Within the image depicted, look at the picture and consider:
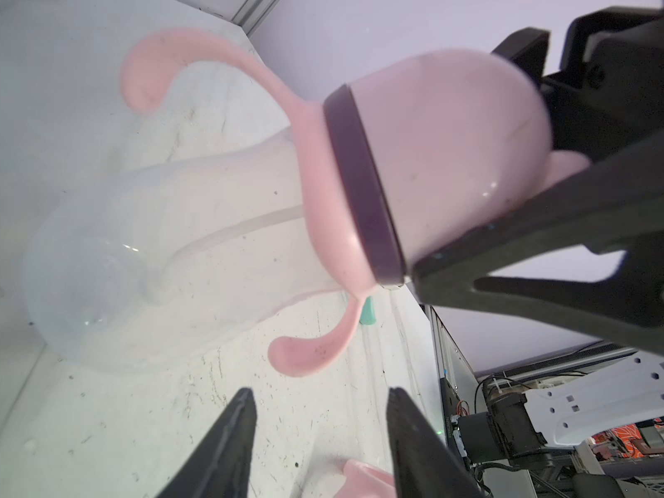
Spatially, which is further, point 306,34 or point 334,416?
point 306,34

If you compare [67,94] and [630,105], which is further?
[67,94]

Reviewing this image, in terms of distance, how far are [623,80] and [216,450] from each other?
0.155 m

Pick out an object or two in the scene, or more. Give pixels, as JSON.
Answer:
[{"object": "baby bottles", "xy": [176, 242]}]

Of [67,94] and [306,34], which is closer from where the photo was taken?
[67,94]

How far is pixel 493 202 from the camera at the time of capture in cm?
7.3

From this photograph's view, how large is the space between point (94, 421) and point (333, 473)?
185 millimetres

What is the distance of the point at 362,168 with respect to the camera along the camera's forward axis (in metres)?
0.072

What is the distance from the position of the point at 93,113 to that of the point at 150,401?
19.0cm

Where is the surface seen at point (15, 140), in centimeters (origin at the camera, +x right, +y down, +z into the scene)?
(-17.6, -5.7, 15.1)

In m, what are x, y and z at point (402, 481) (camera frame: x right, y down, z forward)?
(0.021, 0.063, 0.083)

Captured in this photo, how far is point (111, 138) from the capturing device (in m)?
0.200

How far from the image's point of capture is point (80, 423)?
128 mm

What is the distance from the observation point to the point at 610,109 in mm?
96

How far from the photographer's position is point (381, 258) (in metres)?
0.078

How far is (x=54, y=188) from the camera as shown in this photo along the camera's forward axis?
157mm

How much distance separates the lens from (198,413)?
0.560 feet

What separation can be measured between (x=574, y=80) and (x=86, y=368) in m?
0.249
